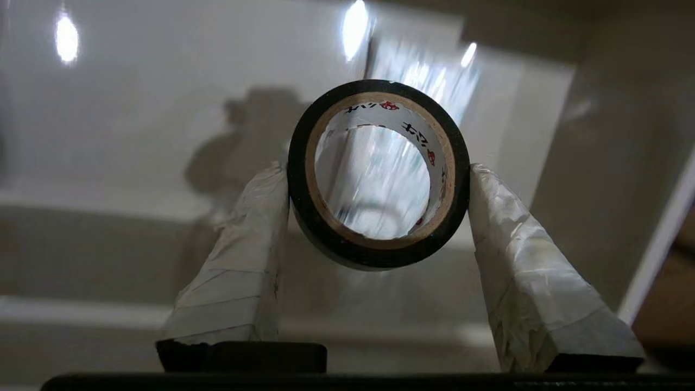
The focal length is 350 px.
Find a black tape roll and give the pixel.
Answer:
(304, 180)

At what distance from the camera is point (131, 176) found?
0.352 metres

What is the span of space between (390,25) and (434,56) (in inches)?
2.08

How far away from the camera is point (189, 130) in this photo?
0.343 metres

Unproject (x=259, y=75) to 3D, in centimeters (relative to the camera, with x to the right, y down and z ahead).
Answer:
(-8.6, -11.6, 33.4)

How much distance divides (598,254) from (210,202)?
0.377 m

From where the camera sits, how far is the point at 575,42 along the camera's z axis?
359mm

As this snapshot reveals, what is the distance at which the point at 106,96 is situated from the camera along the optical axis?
327 mm

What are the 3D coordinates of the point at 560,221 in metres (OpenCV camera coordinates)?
(0.219, 0.025, 0.365)

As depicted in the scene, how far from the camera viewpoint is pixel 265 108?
0.344 m

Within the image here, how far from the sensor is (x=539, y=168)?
0.400 metres

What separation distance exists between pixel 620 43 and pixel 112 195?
508 millimetres

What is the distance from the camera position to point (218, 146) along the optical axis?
1.151 ft

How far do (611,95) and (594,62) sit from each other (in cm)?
4.5

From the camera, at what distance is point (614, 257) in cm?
29.6
